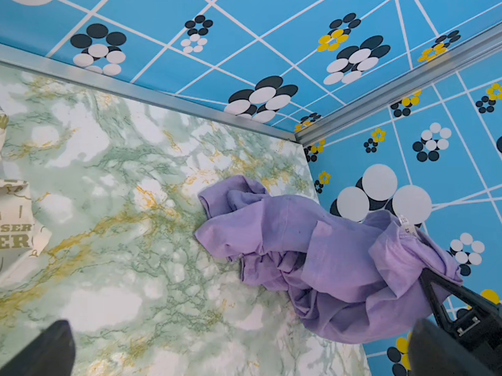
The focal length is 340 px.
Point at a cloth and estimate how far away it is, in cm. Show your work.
Location: (346, 267)
Edges: (195, 236), (422, 290)
Apparent size = sqrt((422 - 195)^2 + (290 - 236)^2) = 233 px
Actual size: about 29.3 cm
Distance from the camera = focal length * actual size / apparent size = 340 * 29.3 / 233 = 42.8 cm
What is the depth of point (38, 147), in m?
0.36
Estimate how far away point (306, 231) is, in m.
0.48
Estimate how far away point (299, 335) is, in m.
0.56
